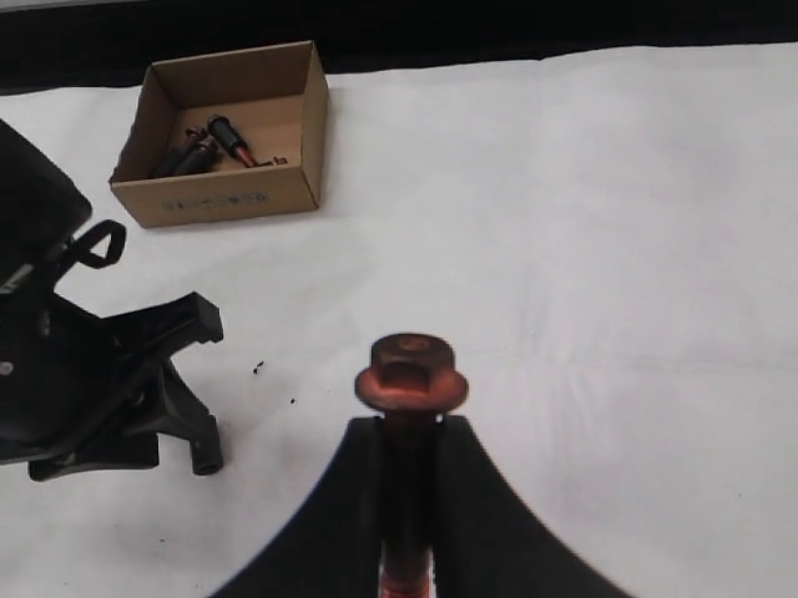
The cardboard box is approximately 15.7 cm in width.
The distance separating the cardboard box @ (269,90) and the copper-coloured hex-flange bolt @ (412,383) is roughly 50.4 cm.
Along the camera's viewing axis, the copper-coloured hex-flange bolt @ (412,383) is 10.1 cm out.
